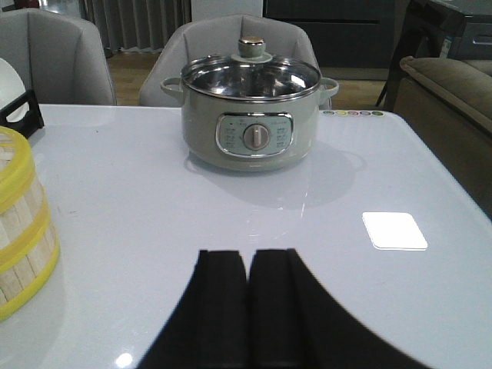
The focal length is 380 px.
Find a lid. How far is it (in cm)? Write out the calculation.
Position in the image: (258, 76)
Endpoints: (188, 65), (319, 73)
Apparent size = √((319 − 188)² + (73 − 65)²) = 131 px
True size ≈ 23.0 cm
Distance = focal length × true size ÷ apparent size = 380 × 23.0 ÷ 131 = 66.7 cm
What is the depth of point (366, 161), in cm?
69.6
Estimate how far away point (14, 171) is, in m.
0.382
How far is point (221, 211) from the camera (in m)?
0.555
